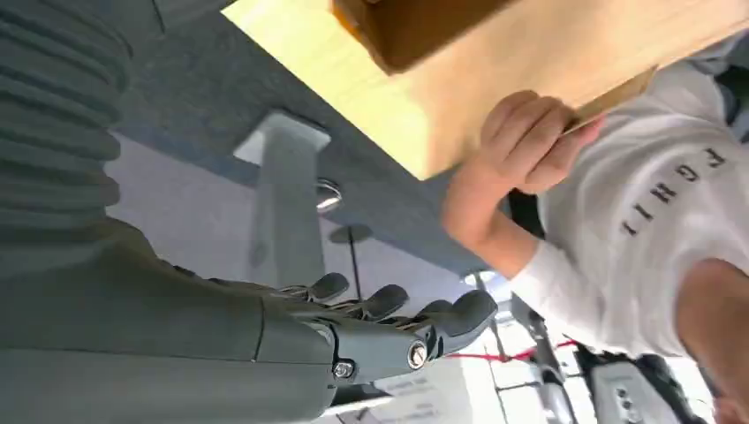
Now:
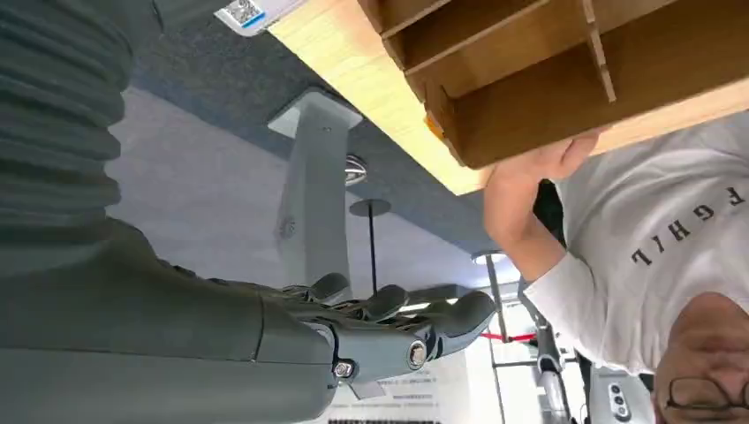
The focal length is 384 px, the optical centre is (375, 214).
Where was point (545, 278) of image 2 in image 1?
[526, 270]
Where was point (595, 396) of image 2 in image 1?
[602, 403]
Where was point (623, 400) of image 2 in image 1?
[632, 405]
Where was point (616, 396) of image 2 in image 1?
[623, 401]
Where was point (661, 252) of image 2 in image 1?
[648, 218]
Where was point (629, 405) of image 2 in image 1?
[640, 411]
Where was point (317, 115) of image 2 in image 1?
[281, 136]
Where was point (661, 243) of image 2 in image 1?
[644, 210]
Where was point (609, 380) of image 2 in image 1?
[614, 384]
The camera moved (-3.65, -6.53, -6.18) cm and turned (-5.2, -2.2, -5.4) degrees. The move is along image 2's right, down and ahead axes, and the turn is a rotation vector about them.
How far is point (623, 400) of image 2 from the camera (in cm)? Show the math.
Same point in image 1: (632, 405)
Lens distortion: small
Without the rotation = (632, 405) rotated by (5.2, 2.2, 5.4) degrees = (625, 391)
Disparity in y = 391 - 400 = -9 px, too small to triangulate
Depth: about 148.6 cm
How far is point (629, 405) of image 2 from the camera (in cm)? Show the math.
Same point in image 1: (640, 411)
Lens distortion: small
Without the rotation = (640, 411) rotated by (5.2, 2.2, 5.4) degrees = (632, 397)
Disparity in y = 397 - 405 = -8 px, too small to triangulate
Depth: about 146.8 cm
